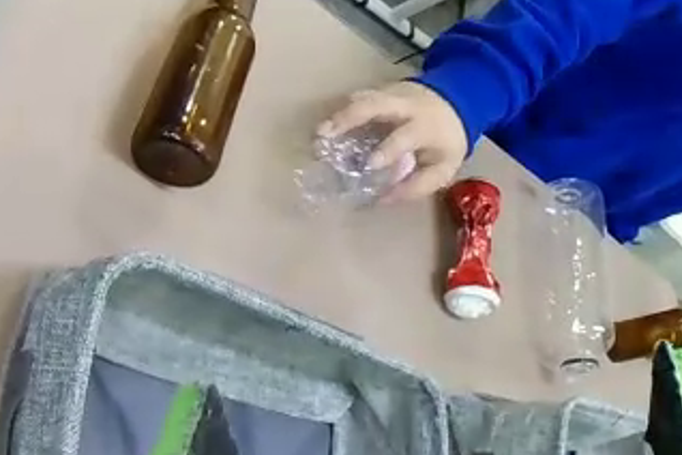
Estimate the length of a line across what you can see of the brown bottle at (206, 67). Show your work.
Real span ~ 5.2 cm
Edge pixels: (167, 54), (244, 80)
Apparent span = sqrt((244 - 167)**2 + (80 - 54)**2) = 81 px
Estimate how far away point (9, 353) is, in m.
0.353
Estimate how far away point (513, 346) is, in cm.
76.3
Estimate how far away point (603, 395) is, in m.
0.897
